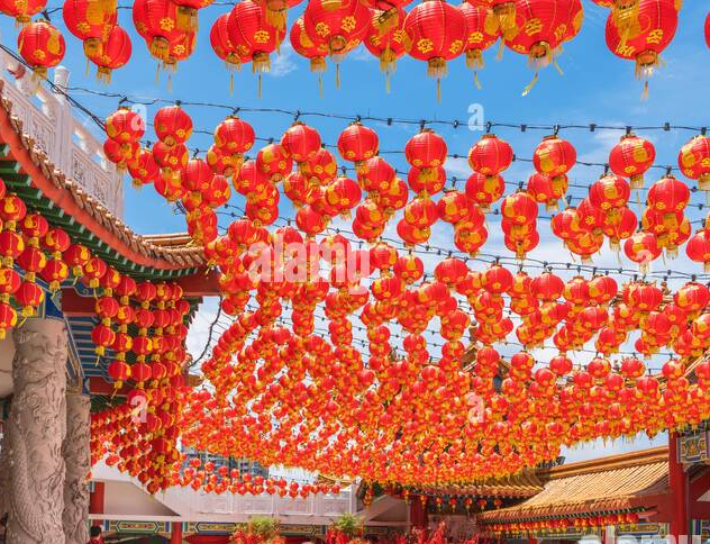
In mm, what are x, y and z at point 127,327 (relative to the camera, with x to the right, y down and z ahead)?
(-2640, 647, 12192)

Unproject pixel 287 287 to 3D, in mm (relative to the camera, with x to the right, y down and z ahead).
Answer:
(-725, 165, 11248)

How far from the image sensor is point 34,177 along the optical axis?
27.3 ft

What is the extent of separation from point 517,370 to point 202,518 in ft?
64.8

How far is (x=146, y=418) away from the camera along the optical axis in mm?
15173

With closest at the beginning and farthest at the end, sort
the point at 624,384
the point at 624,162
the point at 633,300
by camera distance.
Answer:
the point at 624,162 → the point at 633,300 → the point at 624,384

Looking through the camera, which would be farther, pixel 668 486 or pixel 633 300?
pixel 668 486

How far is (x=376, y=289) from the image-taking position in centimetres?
1096

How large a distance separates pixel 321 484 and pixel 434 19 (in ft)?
91.6

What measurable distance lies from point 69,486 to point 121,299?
501 centimetres

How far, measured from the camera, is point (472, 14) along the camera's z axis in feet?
19.6

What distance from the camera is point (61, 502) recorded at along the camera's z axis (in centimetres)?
1179

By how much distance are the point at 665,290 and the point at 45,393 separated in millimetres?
6908

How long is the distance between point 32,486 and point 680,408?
10.5 m

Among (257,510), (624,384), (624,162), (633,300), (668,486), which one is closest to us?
(624,162)

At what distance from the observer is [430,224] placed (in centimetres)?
894

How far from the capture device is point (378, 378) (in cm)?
1536

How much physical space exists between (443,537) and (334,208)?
78.5 ft

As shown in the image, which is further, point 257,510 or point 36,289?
point 257,510

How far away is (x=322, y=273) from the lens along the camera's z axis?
1078cm

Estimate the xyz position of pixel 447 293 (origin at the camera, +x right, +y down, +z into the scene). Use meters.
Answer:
(0.96, 0.23, 11.06)

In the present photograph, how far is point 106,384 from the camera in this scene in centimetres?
1678

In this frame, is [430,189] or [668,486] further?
[668,486]
